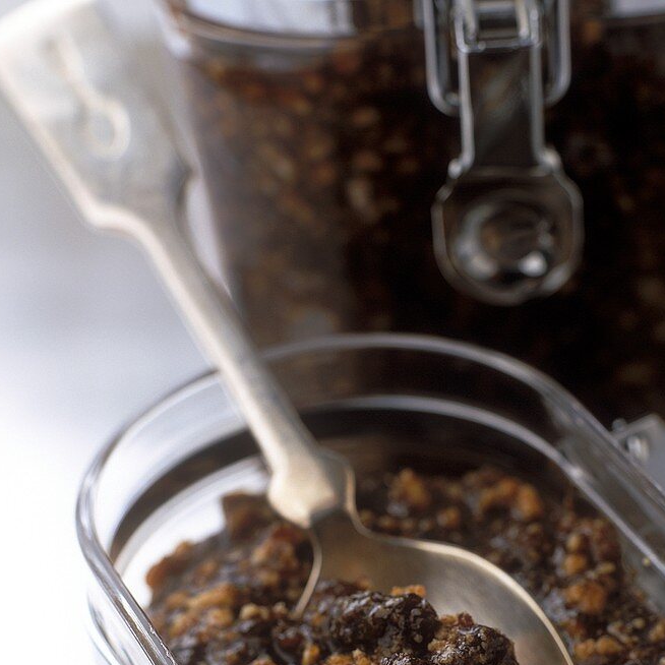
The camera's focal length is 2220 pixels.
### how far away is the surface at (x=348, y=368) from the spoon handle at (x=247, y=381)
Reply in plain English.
Somewhere around 2.1 centimetres.

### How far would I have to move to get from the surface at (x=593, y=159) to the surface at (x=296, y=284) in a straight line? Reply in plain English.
Looks like 6.6 centimetres.

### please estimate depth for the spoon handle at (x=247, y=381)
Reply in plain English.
The camera is 38.7 centimetres from the spoon handle at (x=247, y=381).

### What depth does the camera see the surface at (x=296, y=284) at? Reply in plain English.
43.9 centimetres from the camera.

